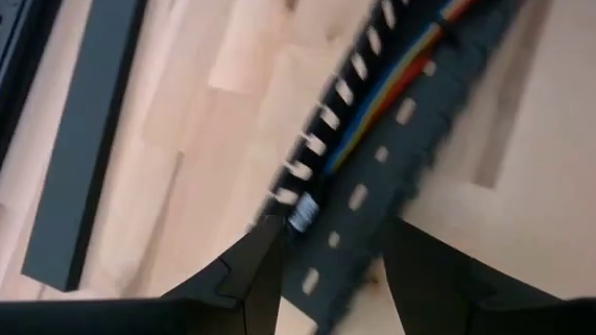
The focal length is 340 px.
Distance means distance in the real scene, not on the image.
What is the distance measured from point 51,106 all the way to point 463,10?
306mm

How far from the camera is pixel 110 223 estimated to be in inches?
9.17

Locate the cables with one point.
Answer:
(423, 56)

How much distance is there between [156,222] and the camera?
21.8 cm

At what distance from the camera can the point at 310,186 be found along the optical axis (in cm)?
17.2

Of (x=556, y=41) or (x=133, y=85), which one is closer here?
(x=556, y=41)

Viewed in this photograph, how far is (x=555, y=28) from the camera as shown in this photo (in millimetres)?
150

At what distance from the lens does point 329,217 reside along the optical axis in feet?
0.557

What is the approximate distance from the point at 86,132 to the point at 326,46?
0.181m

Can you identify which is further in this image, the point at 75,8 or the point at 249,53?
the point at 75,8

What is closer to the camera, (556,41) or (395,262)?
(395,262)

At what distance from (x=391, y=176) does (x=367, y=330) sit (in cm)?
7.4

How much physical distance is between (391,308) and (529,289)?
4.12 inches

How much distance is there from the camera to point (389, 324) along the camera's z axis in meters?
0.155

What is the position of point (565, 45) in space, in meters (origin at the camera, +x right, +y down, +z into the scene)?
(0.119, -0.055, 0.147)

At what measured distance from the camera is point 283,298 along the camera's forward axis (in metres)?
0.178

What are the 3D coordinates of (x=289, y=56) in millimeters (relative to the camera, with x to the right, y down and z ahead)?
(-5, -65, 201)

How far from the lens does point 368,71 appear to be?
169 mm
